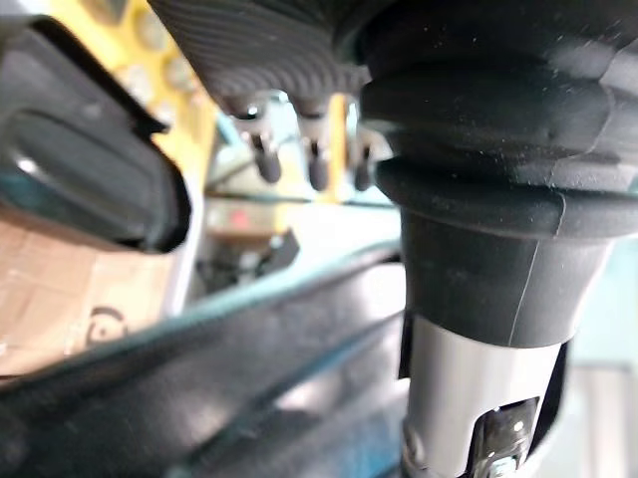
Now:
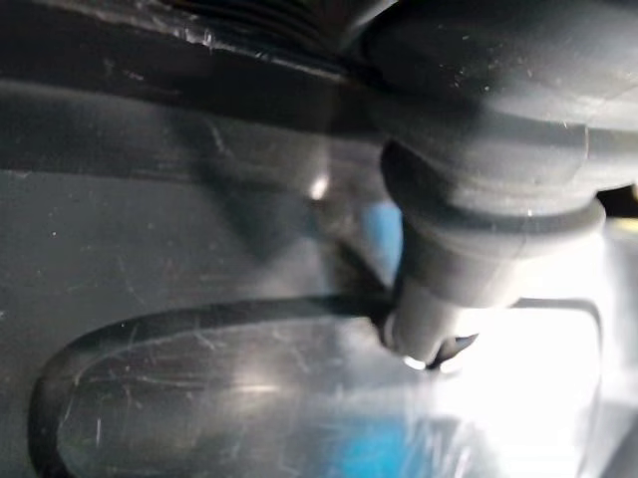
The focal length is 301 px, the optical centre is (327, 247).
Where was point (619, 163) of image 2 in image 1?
out of view
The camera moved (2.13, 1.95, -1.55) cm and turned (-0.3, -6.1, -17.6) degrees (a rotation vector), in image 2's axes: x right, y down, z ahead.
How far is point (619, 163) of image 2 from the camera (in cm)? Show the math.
Same point in image 1: out of view, so can't triangulate
Estimated depth ~ 6.1 cm
